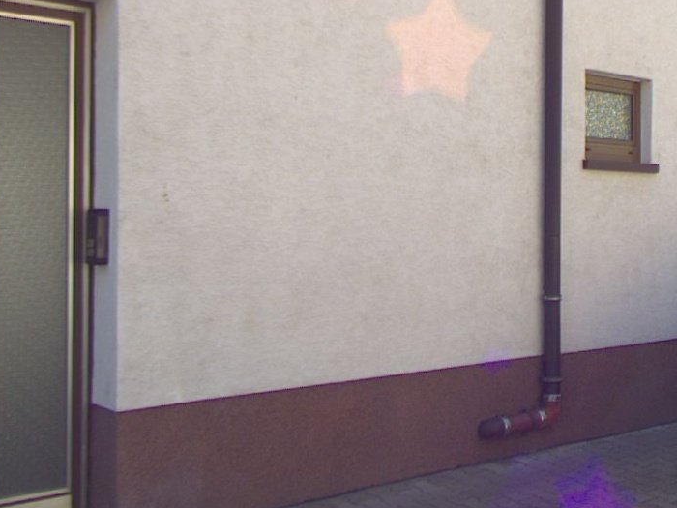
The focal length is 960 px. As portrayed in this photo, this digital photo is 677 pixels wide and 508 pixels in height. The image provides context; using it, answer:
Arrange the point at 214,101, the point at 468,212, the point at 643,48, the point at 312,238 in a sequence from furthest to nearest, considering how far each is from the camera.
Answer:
the point at 643,48, the point at 468,212, the point at 312,238, the point at 214,101

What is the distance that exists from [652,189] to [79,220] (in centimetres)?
414

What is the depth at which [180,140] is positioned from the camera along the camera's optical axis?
4.67 meters

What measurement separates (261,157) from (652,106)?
338 centimetres

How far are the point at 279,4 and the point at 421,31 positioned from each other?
0.97m

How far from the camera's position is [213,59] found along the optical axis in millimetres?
4777

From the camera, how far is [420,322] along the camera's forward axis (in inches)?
220

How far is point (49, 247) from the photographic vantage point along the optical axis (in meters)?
4.59

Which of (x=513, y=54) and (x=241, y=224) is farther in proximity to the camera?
(x=513, y=54)

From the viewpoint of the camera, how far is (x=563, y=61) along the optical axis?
609 cm

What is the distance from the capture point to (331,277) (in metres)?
5.22

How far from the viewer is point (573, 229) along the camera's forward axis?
635cm

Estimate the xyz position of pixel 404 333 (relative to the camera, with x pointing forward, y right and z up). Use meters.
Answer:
(5.53, 0.39, -0.44)

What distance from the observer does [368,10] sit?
17.4 feet

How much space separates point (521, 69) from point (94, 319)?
3043 mm

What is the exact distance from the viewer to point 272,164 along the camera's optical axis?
4968 mm

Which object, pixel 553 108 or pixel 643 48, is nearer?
pixel 553 108

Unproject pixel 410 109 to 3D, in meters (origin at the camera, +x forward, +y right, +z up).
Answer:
(5.52, 0.42, 0.80)

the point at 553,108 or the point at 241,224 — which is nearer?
the point at 241,224

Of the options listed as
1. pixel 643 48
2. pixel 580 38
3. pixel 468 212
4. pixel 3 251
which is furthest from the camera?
pixel 643 48

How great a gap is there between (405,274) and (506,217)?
0.89m

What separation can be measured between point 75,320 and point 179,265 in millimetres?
523

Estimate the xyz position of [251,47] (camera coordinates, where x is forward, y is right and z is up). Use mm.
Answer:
(4895, -430, 1003)
